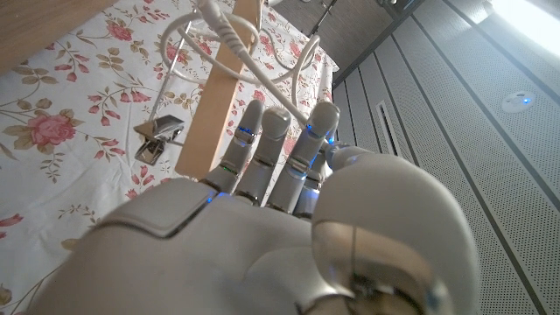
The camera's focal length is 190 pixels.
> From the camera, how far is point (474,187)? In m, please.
I'd estimate 0.986 m.
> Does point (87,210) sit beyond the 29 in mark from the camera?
no
